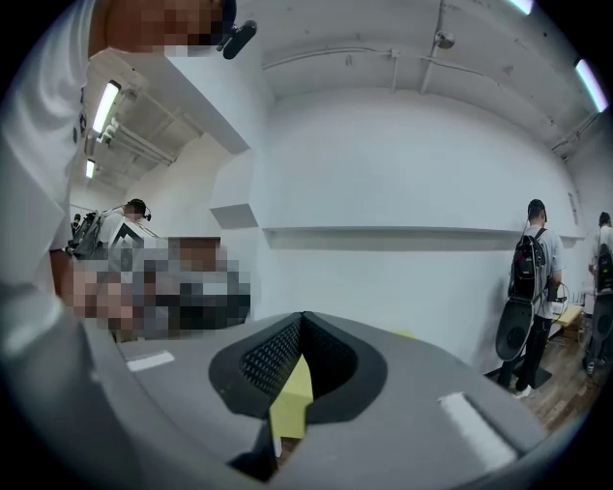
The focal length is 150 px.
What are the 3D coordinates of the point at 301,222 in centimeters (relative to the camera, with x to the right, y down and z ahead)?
(-3.8, -15.9, 102.6)

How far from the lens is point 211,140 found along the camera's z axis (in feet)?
5.13

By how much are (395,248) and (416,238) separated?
0.602 feet

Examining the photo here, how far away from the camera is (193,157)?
5.352ft

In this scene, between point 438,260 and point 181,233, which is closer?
point 438,260

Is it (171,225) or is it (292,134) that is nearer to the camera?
(292,134)

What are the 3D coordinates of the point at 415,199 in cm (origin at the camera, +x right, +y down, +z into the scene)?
(74.8, -30.8, 83.9)

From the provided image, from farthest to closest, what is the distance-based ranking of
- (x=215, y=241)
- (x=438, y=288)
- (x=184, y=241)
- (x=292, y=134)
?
(x=184, y=241), (x=215, y=241), (x=292, y=134), (x=438, y=288)

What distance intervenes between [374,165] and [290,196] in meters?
0.68

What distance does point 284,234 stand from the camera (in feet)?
4.04

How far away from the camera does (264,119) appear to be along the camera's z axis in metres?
1.16

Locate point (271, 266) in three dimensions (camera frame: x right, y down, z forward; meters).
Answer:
(-0.303, 0.184, 1.228)

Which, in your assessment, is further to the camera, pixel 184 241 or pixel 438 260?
pixel 184 241

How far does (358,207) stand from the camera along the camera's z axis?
3.068ft

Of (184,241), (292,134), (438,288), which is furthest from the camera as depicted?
(184,241)

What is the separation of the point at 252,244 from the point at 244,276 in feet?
0.85

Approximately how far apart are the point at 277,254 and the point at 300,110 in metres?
1.49

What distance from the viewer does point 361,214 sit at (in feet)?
3.04

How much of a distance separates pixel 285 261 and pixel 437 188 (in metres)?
1.30

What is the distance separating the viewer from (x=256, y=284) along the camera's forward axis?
1056mm

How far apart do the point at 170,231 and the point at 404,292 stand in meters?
2.69

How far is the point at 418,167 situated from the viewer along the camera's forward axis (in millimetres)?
849

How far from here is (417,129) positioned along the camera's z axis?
2.842 ft
